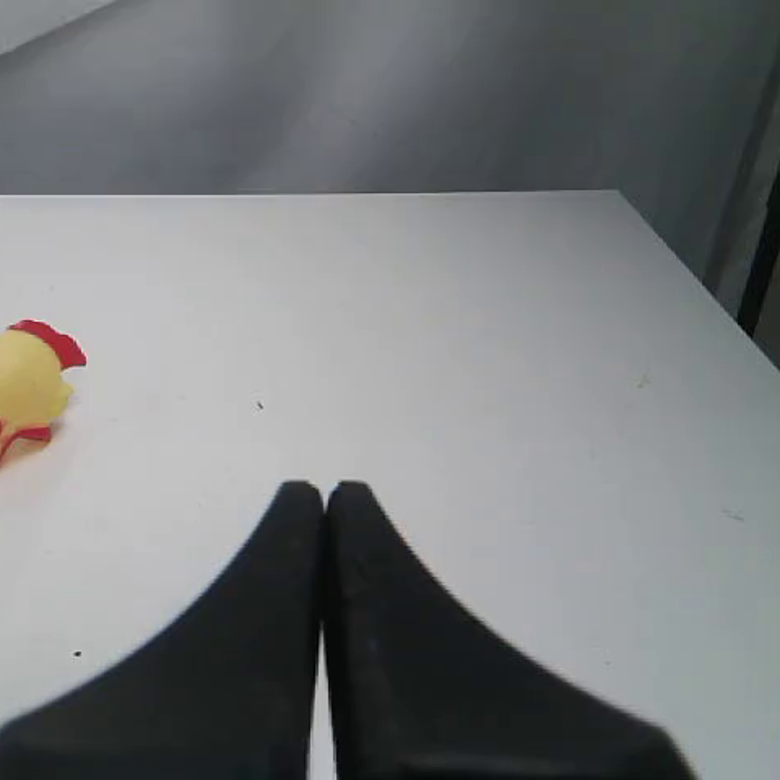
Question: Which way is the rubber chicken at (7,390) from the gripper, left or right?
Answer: left

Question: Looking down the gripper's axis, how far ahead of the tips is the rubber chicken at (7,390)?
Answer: ~248 mm

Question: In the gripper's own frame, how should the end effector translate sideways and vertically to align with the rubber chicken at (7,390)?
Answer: 142 mm to the left, 72 mm down

